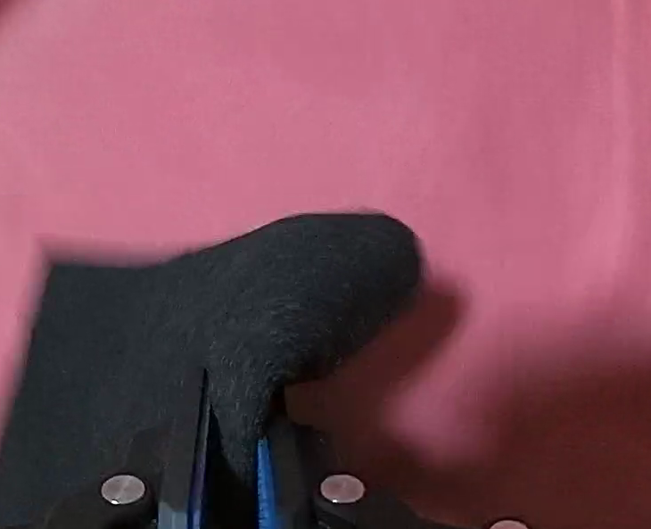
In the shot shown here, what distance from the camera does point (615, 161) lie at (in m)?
0.159

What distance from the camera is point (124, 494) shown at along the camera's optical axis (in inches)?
3.06

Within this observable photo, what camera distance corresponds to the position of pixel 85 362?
232 millimetres

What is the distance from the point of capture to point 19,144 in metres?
0.396

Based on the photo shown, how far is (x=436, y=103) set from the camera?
203 mm

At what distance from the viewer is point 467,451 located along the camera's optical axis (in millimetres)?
149

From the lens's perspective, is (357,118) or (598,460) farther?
(357,118)

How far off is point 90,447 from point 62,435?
0.076 ft

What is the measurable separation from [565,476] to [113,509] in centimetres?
11.7

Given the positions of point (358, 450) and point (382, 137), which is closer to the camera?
point (358, 450)

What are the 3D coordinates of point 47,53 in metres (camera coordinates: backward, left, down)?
(-0.456, 0.266, -0.206)

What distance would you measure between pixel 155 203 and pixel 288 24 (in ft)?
0.385

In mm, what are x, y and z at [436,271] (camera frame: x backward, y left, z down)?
(-178, -37, 3)

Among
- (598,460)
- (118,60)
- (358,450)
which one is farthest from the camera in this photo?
(118,60)

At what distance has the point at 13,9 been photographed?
0.647m

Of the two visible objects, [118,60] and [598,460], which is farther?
[118,60]

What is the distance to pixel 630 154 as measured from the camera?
15.8cm

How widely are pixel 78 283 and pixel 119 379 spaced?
0.217 feet

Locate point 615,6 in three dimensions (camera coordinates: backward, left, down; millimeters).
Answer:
(-177, -119, -96)

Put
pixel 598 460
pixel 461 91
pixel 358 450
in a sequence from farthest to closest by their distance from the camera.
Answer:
pixel 461 91, pixel 358 450, pixel 598 460

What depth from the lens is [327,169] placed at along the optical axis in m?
0.217

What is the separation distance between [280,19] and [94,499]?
0.263m
